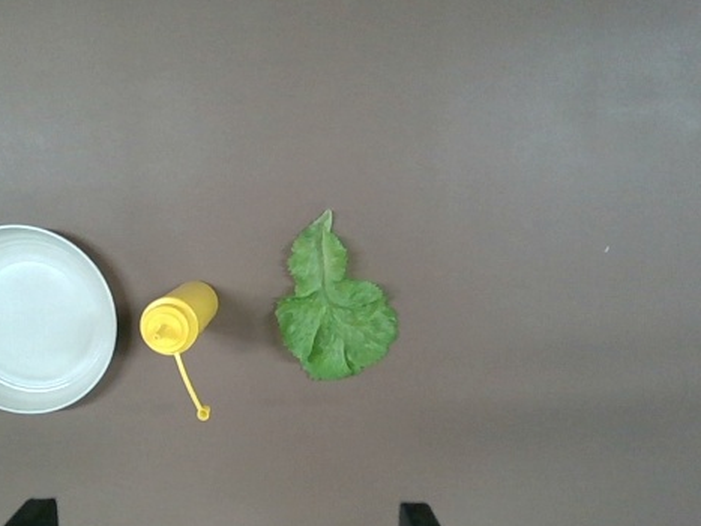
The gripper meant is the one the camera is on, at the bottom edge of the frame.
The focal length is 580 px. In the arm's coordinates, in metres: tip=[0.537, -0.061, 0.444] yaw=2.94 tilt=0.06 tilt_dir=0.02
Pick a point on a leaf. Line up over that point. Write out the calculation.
Leaf: pixel (336, 317)
Where the gripper would land: (281, 309)
Gap right in the picture ≈ 0.056 m
Gap up in the picture ≈ -0.009 m
Picture right, in the arm's axes = (cos(yaw), sin(yaw)) = (cos(2.94), sin(2.94)) = (-0.980, 0.200)
Picture up, in the arm's axes = (-sin(yaw), cos(yaw)) = (-0.200, -0.980)
Move = gap right × picture right + gap up × picture up = 0.056 × (-0.980, 0.200) + (-0.009) × (-0.200, -0.980) = (-0.053, 0.020) m
New position = tip + move = (0.537, -0.061) + (-0.053, 0.020) = (0.484, -0.041) m
Length of the move = √((-0.053)² + 0.020²) = 0.057 m
Lined up before moving (within 0.02 m)? 0.057 ≥ 0.02, so no
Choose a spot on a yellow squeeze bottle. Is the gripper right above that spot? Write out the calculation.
Yellow squeeze bottle: pixel (176, 317)
Where the gripper would land: (281, 309)
Gap right in the picture ≈ -0.078 m
Gap up in the picture ≈ 0.013 m
Picture right, in the arm's axes = (cos(yaw), sin(yaw)) = (cos(2.94), sin(2.94)) = (-0.980, 0.200)
Picture up, in the arm's axes = (-sin(yaw), cos(yaw)) = (-0.200, -0.980)
Move = gap right × picture right + gap up × picture up = -0.078 × (-0.980, 0.200) + 0.013 × (-0.200, -0.980) = (0.074, -0.028) m
New position = tip + move = (0.537, -0.061) + (0.074, -0.028) = (0.611, -0.089) m
Length of the move = √(0.074² + (-0.028)²) = 0.079 m
Lined up (within 0.02 m)? 0.079 ≥ 0.02, so no
